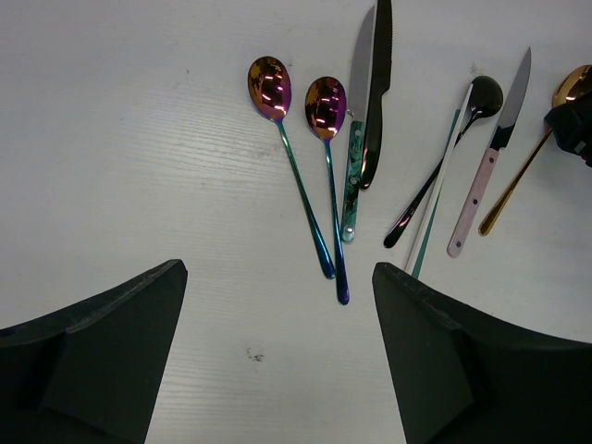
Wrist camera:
What is the distance between the camera and pixel [352, 357]? Round it.

33 cm

Report the depth value at pixel [172, 131]. Round it.

32 cm

how far away is pixel [414, 217] from the camera in this shot
Round it.

35 cm

Which would the camera see as farther away: pixel [388, 315] or pixel [365, 46]?

pixel [365, 46]

Using depth, how far is pixel [388, 315] from pixel [265, 318]? Round it.

21 cm

If I'm looking through this camera, how far away is pixel [265, 318]? Round it.

32 cm

Give me the depth of pixel [228, 270]. Round it.

32 cm

Tell me how far it is between pixel [365, 46] and pixel [172, 131]. Round it.

20 cm

